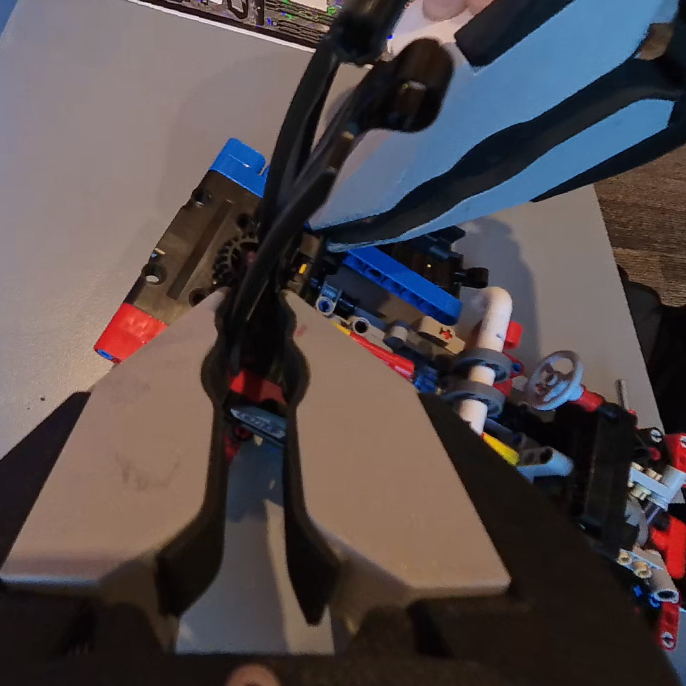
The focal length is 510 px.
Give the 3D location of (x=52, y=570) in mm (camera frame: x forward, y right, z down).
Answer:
(60, -38, 29)

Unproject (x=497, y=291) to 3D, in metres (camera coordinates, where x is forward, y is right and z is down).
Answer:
(0.183, 0.049, -0.017)

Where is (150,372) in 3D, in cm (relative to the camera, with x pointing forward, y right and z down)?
(9.5, -3.9, 0.6)

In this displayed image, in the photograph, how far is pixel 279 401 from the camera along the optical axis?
14.7 cm

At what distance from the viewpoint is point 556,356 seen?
7.93 inches

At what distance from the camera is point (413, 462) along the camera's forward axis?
0.275 feet

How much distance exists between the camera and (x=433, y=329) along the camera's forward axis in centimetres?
18.3

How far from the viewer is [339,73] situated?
256 millimetres

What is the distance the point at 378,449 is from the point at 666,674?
0.04m

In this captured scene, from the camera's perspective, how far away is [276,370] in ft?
0.48

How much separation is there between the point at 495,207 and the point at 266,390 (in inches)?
3.63

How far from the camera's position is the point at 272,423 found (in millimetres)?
141

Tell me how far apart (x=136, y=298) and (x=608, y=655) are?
0.13 meters

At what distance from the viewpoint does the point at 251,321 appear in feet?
0.45

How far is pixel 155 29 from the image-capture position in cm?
22.9
